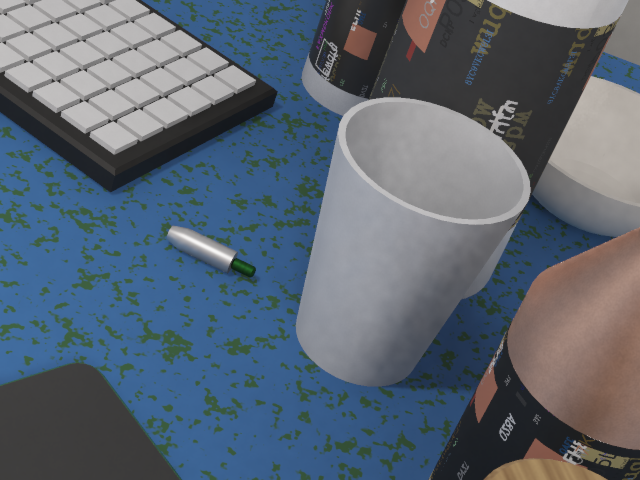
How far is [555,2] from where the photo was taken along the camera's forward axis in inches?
20.46

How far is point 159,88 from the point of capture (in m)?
0.66

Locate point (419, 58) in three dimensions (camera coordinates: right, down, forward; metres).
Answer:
(0.043, -0.078, 0.558)

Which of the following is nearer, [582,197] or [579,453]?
[579,453]

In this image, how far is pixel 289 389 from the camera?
548mm

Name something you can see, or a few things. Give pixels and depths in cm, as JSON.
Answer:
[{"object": "plug", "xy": [208, 251], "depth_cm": 58.7}, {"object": "bowl", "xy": [598, 162], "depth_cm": 75.1}]

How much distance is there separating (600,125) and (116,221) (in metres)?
0.30

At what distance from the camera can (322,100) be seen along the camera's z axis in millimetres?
724

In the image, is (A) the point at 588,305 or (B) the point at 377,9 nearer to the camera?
(A) the point at 588,305

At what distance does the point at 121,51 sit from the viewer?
679mm

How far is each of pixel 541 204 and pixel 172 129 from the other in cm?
20.4

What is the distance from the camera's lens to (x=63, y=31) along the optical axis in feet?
2.21

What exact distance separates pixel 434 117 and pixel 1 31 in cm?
23.9

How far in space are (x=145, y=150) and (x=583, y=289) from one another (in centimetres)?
27.5

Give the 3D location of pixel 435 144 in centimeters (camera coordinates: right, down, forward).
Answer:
(5.0, -4.1, 56.0)

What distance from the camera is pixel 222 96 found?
67.1 centimetres

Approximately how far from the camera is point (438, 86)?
55.5cm
